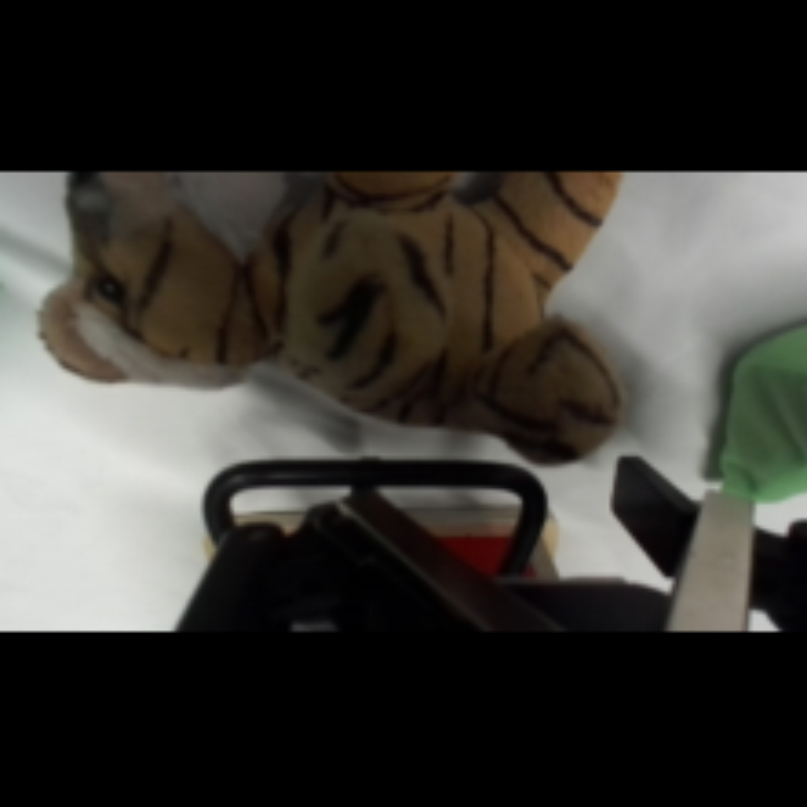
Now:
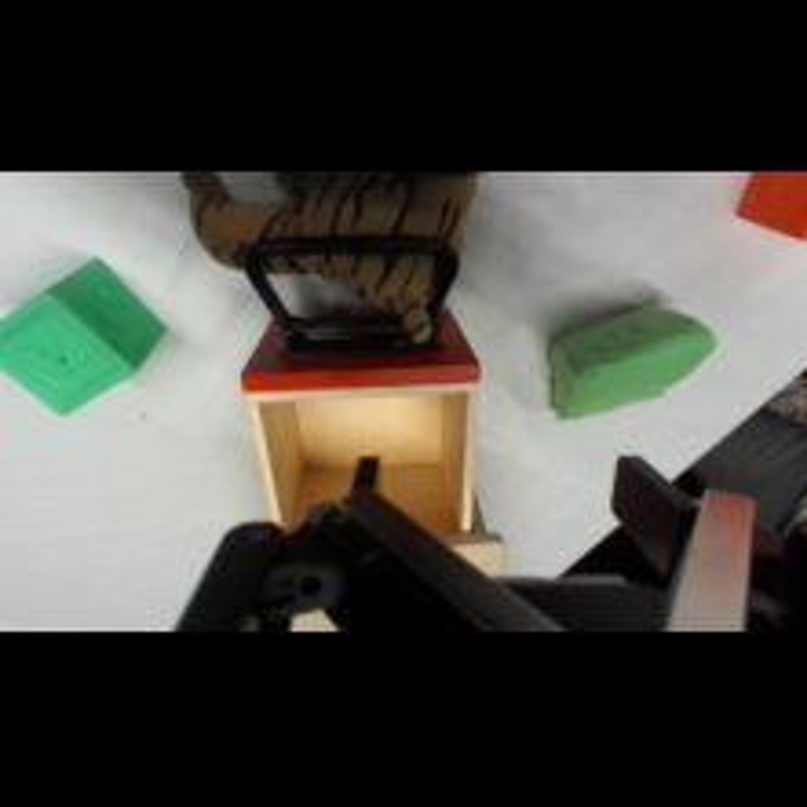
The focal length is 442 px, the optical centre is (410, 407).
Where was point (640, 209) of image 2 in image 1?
out of view
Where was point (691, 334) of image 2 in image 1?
out of view
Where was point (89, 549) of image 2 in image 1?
out of view
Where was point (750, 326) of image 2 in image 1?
out of view
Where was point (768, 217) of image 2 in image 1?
out of view
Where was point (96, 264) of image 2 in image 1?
out of view
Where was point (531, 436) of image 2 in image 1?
hidden
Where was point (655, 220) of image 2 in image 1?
out of view
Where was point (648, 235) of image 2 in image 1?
out of view
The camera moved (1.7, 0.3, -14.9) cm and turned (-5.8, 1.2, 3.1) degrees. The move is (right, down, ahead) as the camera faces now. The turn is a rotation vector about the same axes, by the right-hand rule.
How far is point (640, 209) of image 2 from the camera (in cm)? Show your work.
In image 1: out of view, so can't triangulate
Estimated depth ~ 26.7 cm
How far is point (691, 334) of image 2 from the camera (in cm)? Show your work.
In image 1: out of view, so can't triangulate
Estimated depth ~ 25.2 cm
